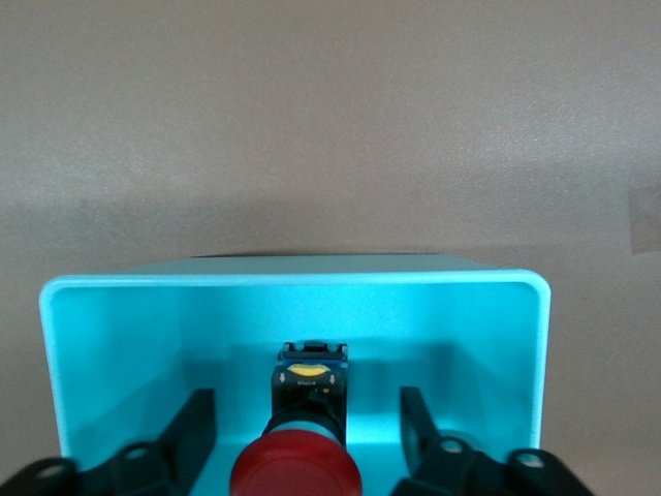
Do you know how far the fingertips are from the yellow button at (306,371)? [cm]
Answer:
Around 3.0 cm to the yellow button at (306,371).
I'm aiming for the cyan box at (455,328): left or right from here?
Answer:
From what I can see, right.
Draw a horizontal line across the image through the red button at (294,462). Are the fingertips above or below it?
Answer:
In the image, the fingertips are above the red button at (294,462).
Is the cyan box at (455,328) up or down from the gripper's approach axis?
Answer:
Shift up.
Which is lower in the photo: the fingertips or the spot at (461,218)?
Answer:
In the photo, the fingertips appear lower than the spot at (461,218).
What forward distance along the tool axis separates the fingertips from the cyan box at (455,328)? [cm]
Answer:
Roughly 1.8 cm ahead of the tips.
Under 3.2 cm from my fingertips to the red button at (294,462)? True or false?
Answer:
false
